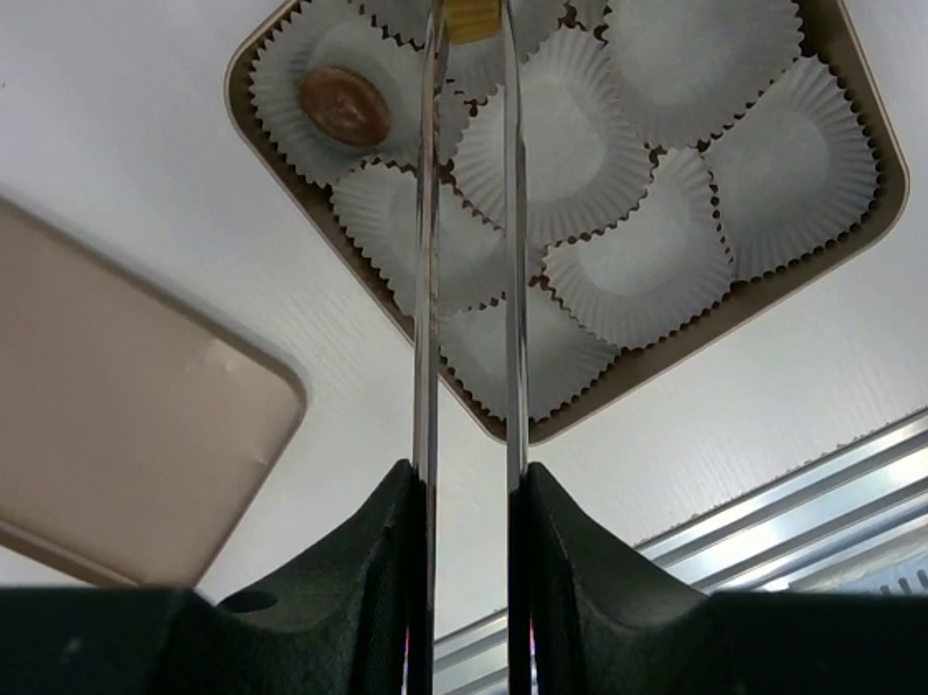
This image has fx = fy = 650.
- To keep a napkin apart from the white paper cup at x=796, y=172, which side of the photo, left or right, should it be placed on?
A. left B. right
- A
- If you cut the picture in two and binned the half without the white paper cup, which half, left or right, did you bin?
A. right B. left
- B
